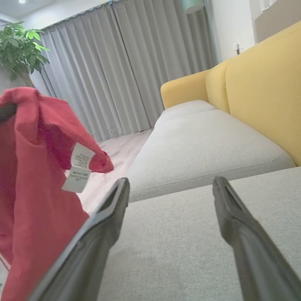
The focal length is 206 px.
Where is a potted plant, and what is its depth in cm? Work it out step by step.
Position in the image: (12, 50)
Opposite edges: (3, 70), (29, 29)
Size in pixels = sqrt((29 - 3)^2 + (70 - 29)^2) = 49 px
Actual size ≈ 67.5 cm
Distance = focal length * actual size / size in pixels = 206 * 67.5 / 49 = 283.8 cm
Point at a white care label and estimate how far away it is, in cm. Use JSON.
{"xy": [77, 171], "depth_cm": 24.6}
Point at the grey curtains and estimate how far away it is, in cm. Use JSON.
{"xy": [117, 71], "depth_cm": 342.1}
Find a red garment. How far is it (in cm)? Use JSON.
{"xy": [25, 188], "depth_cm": 21.6}
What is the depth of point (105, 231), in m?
0.078
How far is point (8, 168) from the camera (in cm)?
22.9
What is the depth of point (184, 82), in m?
2.602
